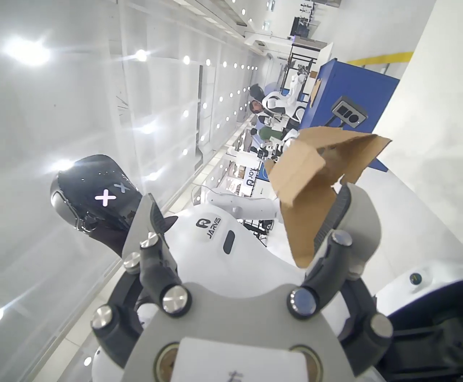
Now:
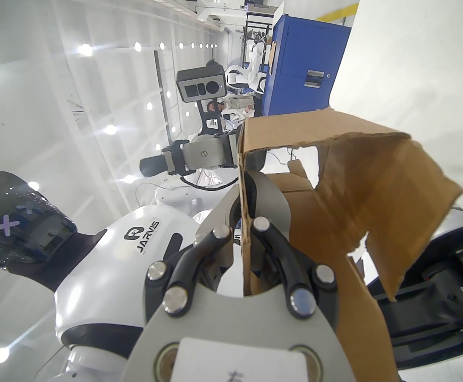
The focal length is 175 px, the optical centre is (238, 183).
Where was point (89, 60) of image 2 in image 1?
[142, 65]
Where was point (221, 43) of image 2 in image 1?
[262, 67]
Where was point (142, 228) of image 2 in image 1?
[209, 221]
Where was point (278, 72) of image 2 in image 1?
[320, 106]
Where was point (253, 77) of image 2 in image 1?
[289, 102]
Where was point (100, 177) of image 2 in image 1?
[129, 169]
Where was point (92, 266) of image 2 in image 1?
[169, 242]
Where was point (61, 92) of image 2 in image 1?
[113, 88]
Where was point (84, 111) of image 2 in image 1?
[128, 109]
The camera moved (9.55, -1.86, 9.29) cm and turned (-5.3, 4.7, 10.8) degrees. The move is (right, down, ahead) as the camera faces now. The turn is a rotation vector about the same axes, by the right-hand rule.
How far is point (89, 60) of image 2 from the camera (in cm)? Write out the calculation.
Same point in image 1: (142, 65)
Lens distortion: too large to triangulate
Depth ≈ 302.7 cm
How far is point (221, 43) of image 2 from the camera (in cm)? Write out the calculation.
Same point in image 1: (262, 67)
Lens distortion: too large to triangulate
Depth ≈ 646.2 cm
